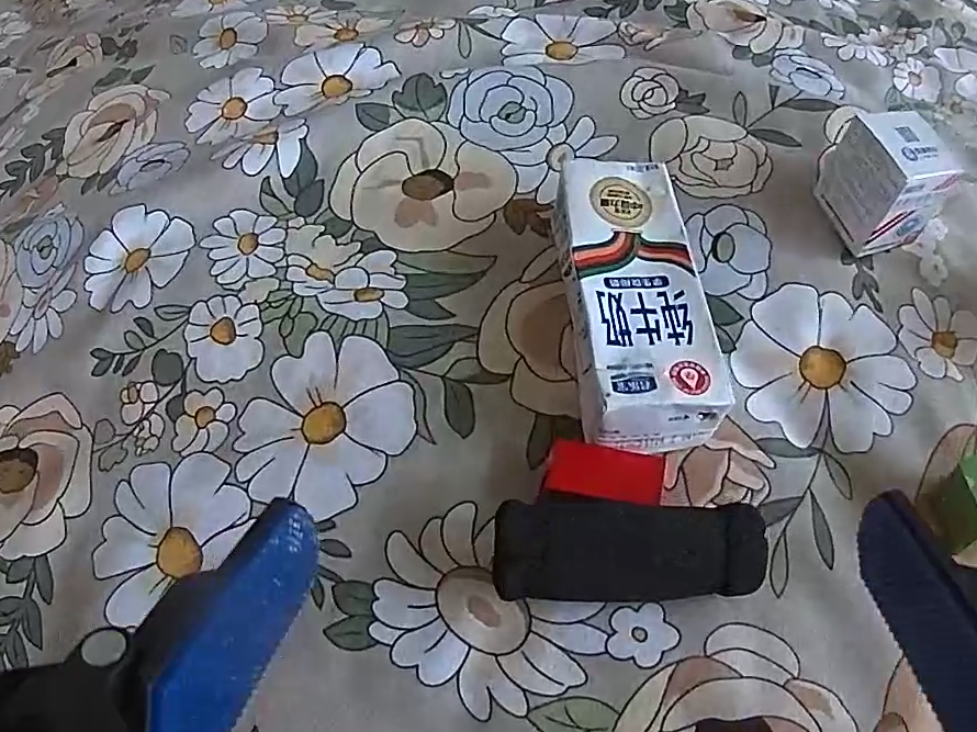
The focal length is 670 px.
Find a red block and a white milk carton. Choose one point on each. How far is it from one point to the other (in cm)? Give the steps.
Red block: pixel (606, 472), depth ≈ 22.4 cm
White milk carton: pixel (644, 307), depth ≈ 24.4 cm
Gap across the image ≈ 5.8 cm
Depth gap = 24.4 - 22.4 = 2.0 cm
Straight-line distance = √(gap across the image² + depth gap²) = √(5.8² + 2.0²) = 6.1 cm
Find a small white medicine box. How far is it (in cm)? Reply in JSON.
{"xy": [880, 181], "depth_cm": 27.4}
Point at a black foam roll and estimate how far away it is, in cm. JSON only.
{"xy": [630, 551], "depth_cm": 19.9}
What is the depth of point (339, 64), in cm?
36.2
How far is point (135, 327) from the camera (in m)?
0.25
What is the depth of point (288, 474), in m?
0.23
